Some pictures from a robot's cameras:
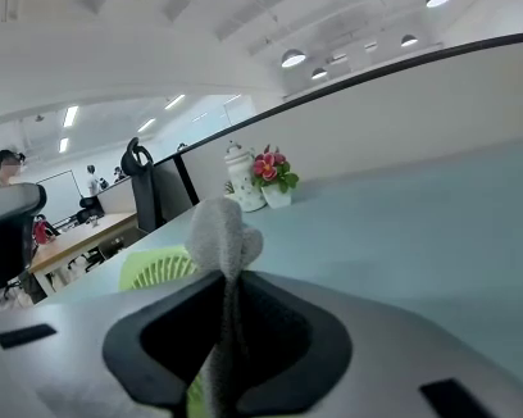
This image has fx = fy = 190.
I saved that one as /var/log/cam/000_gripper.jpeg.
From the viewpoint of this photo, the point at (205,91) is 314.7 centimetres away.
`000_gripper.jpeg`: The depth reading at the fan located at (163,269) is 15.3 centimetres.
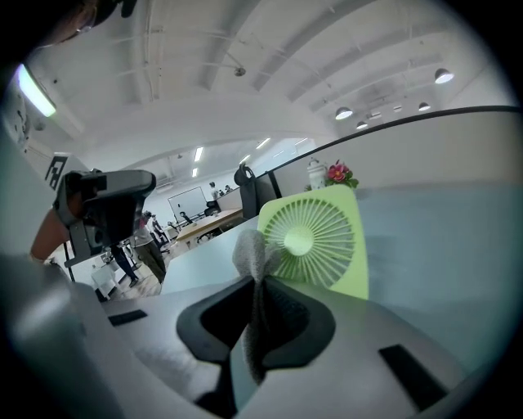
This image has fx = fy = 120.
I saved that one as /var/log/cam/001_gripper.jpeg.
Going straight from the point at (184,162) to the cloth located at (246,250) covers 513.3 centimetres.
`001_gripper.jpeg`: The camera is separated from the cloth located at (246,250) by 11.4 centimetres.
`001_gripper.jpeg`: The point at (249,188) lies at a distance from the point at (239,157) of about 483.0 centimetres.
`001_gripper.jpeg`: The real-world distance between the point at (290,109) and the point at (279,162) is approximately 231.8 centimetres.
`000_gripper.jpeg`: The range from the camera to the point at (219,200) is 11.7 centimetres.
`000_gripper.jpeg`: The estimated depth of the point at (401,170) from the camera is 41.3 centimetres.
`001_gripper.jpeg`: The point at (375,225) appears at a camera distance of 20.8 centimetres.
